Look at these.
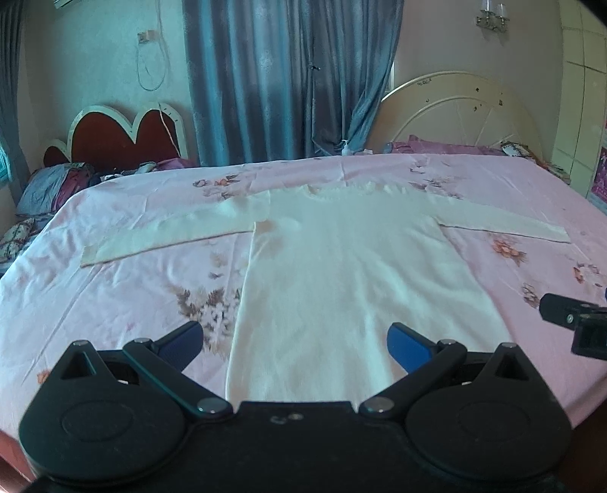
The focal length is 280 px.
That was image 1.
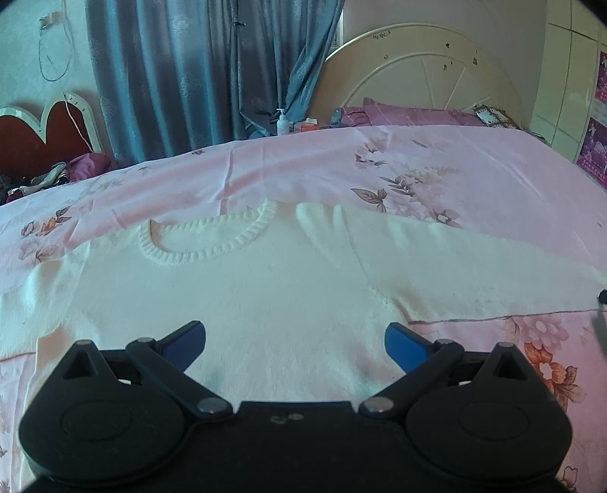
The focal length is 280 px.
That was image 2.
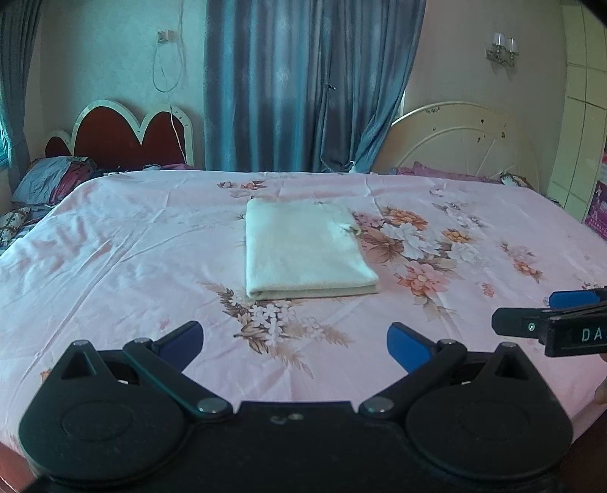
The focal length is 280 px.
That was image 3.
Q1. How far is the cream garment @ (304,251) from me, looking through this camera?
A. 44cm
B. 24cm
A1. A.

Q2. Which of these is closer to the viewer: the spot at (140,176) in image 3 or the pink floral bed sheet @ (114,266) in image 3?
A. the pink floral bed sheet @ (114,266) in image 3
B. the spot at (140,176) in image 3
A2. A.

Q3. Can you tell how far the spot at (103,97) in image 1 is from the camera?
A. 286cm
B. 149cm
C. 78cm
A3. B.

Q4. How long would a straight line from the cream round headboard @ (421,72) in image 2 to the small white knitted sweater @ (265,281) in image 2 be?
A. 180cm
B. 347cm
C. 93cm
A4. A.

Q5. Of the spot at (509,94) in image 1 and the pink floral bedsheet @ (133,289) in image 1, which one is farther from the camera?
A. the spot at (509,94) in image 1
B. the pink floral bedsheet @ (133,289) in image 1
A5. A.

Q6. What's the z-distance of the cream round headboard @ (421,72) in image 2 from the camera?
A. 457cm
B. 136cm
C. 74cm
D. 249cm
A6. B.

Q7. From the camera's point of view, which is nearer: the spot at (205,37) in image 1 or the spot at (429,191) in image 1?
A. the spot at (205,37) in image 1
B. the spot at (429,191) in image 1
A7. B.

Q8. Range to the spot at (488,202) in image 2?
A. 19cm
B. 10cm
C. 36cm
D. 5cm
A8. C.

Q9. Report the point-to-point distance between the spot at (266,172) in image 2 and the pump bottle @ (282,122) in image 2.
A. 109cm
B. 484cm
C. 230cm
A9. A.

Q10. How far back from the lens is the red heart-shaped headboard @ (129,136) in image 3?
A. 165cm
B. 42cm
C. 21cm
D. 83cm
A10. A.

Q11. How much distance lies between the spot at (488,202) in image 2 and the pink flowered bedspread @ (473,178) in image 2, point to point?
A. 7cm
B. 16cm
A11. A.

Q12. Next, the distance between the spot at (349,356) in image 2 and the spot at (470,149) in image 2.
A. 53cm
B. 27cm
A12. A.

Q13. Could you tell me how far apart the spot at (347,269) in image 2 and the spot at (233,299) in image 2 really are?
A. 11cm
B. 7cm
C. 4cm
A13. A.

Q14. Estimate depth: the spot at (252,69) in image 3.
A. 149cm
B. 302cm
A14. A.

